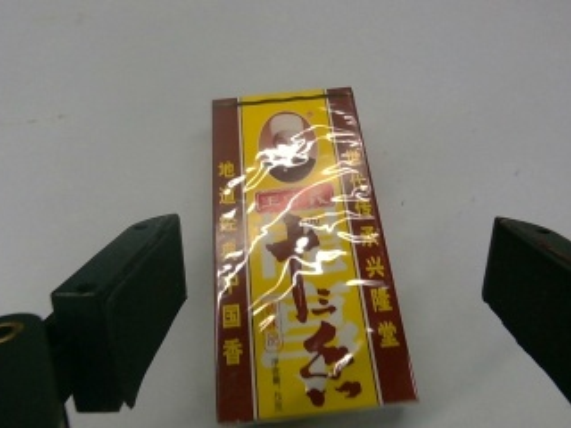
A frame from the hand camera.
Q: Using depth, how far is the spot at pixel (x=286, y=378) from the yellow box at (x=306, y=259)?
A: Approx. 4 cm
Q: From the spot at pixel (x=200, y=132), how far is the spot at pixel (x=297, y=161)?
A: Approx. 6 cm
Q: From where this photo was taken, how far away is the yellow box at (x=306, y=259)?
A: Approx. 13 cm
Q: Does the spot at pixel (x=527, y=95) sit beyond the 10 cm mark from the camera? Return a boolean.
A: True
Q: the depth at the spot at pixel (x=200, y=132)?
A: Approx. 18 cm
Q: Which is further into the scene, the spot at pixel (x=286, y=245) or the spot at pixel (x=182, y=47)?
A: The spot at pixel (x=182, y=47)
